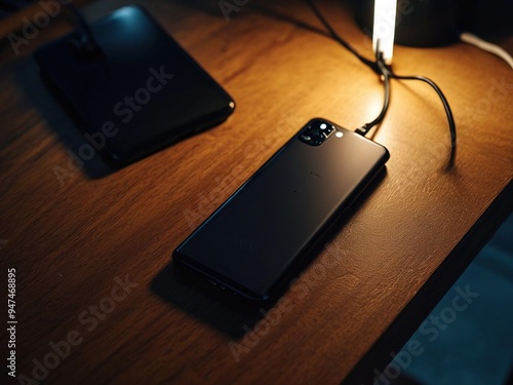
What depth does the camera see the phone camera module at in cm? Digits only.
65.8
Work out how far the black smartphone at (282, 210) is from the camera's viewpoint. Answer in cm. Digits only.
61.5
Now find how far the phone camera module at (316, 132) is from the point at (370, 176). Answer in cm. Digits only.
5.1
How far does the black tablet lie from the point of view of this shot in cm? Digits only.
70.3
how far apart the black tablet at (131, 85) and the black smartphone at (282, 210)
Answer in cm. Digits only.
16.2
